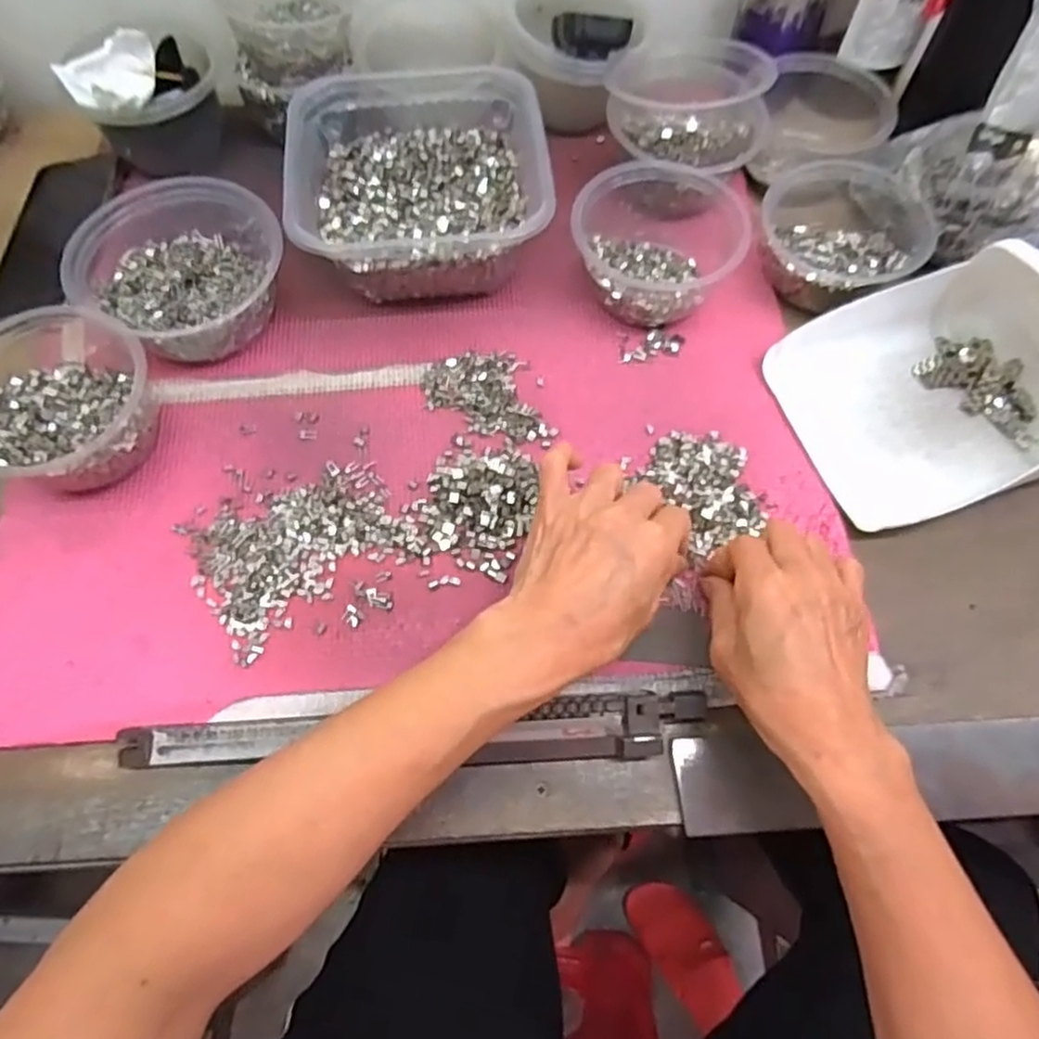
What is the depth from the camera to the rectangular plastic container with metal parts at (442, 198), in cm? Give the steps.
Edge pixels: (282, 183), (555, 184)
Real span across the view ≈ 19.9 cm
Span in pixels = √((555 - 282)² + (184 - 183)²) = 273 px
Focal length ≈ 690 px
Depth = focal length · real span / span in pixels = 690 · 19.9 / 273 = 50.3 cm
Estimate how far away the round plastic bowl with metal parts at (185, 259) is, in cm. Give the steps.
Edge pixels: (60, 267), (280, 267)
Real span across the view ≈ 15.1 cm
Span in pixels = 280 - 60 = 220 px
Depth = focal length · real span / span in pixels = 690 · 15.1 / 220 = 47.4 cm
